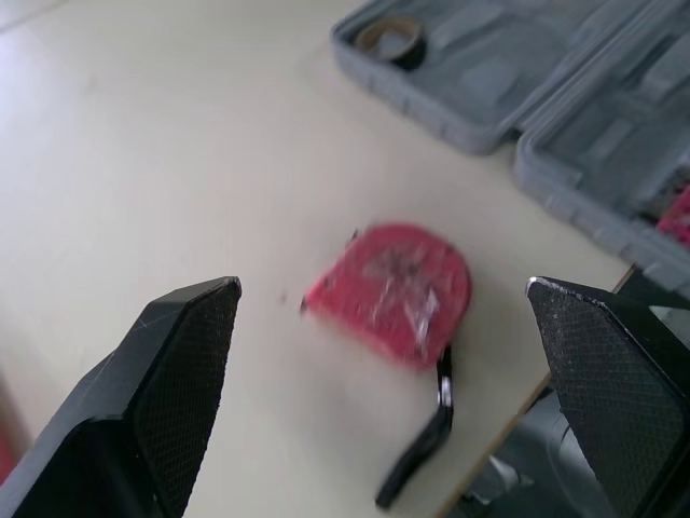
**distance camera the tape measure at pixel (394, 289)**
about 17.1 centimetres

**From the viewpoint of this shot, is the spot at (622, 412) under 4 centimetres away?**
nope

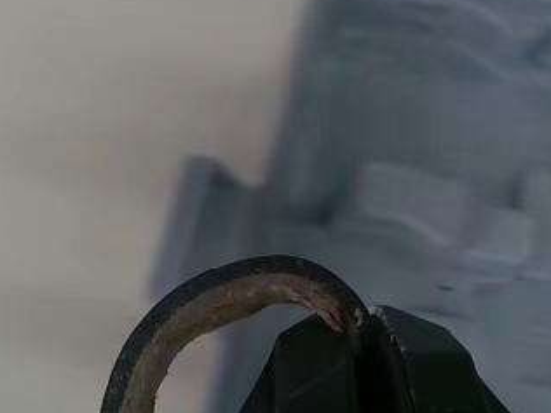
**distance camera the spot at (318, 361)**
about 7.5 centimetres

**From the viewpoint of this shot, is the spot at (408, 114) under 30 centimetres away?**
yep

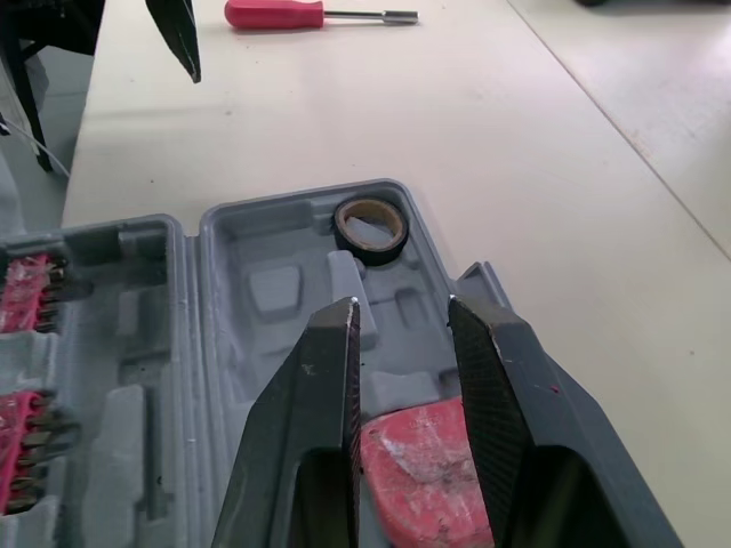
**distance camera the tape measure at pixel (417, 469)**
about 17.2 centimetres

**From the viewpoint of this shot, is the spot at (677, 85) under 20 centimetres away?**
nope

